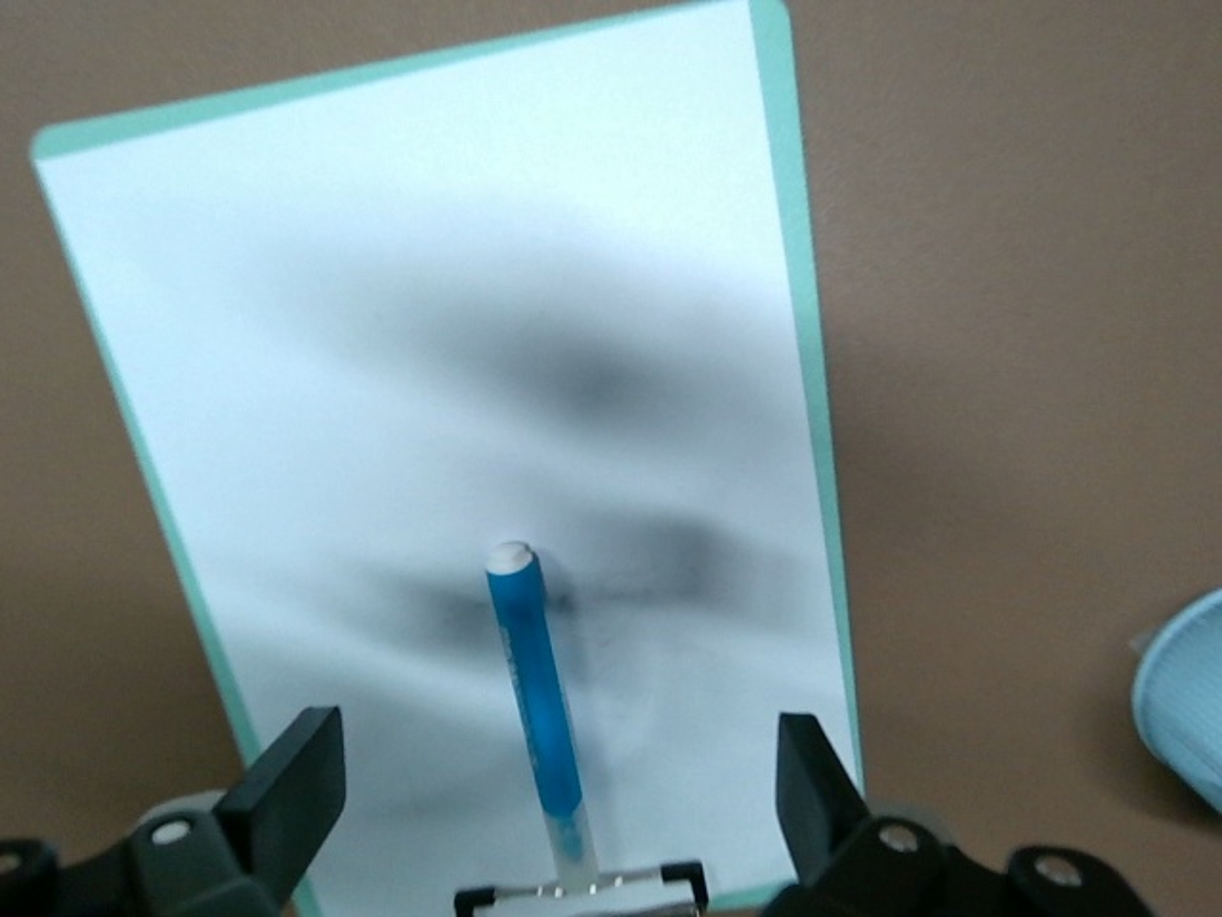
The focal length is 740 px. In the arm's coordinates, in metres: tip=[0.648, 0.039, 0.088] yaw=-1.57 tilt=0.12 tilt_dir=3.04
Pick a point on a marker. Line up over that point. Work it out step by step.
Marker: at (516, 574)
Spot straight below the gripper: (584, 578)
Offset right in the image: about -0.021 m
Offset up in the image: about 0.007 m
Image right, in the arm's axes = (cos(yaw), sin(yaw)) = (cos(-1.57), sin(-1.57)) = (0.001, -1.000)
Image up, in the arm's axes = (-sin(yaw), cos(yaw)) = (1.000, 0.001)
Move = offset right * image right + offset up * image up = -0.021 * (0.001, -1.000) + 0.007 * (1.000, 0.001) = (0.007, 0.021) m
Goal = tip + move = (0.648, 0.039) + (0.007, 0.021) = (0.655, 0.060) m
Distance to move = sqrt(0.007^2 + 0.021^2) = 0.022 m
Already lined up (within 0.02 m)? 0.022 >= 0.02, so no
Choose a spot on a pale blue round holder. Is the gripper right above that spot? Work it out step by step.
Pale blue round holder: at (1177, 686)
Spot straight below the gripper: (584, 578)
Offset right in the image: about 0.193 m
Offset up in the image: about -0.032 m
Image right, in the arm's axes = (cos(yaw), sin(yaw)) = (cos(-1.57), sin(-1.57)) = (0.001, -1.000)
Image up, in the arm's axes = (-sin(yaw), cos(yaw)) = (1.000, 0.001)
Move = offset right * image right + offset up * image up = 0.193 * (0.001, -1.000) + (-0.032) * (1.000, 0.001) = (-0.032, -0.193) m
Goal = tip + move = (0.648, 0.039) + (-0.032, -0.193) = (0.616, -0.154) m
Distance to move = sqrt((-0.032)^2 + (-0.193)^2) = 0.196 m
Lined up (within 0.02 m)? 0.196 >= 0.02, so no
